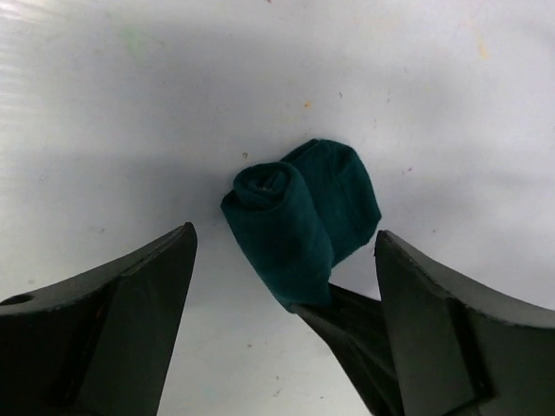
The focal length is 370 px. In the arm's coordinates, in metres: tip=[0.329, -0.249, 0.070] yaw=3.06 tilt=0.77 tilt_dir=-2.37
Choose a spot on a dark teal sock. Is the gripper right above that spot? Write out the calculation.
Dark teal sock: at (303, 211)
Where the gripper would land: (248, 208)
Gap right in the image ≈ 0.024 m
Gap up in the image ≈ -0.003 m
Image right, in the arm's axes = (cos(yaw), sin(yaw)) = (cos(3.06), sin(3.06)) = (-0.997, 0.082)
Image up, in the arm's axes = (-sin(yaw), cos(yaw)) = (-0.082, -0.997)
Move = gap right × image right + gap up × image up = 0.024 × (-0.997, 0.082) + (-0.003) × (-0.082, -0.997) = (-0.024, 0.005) m
Target = tip + move = (0.329, -0.249) + (-0.024, 0.005) = (0.305, -0.244) m
Distance to move = √((-0.024)² + 0.005²) = 0.025 m
Lined up (within 0.02 m)? 0.025 ≥ 0.02, so no
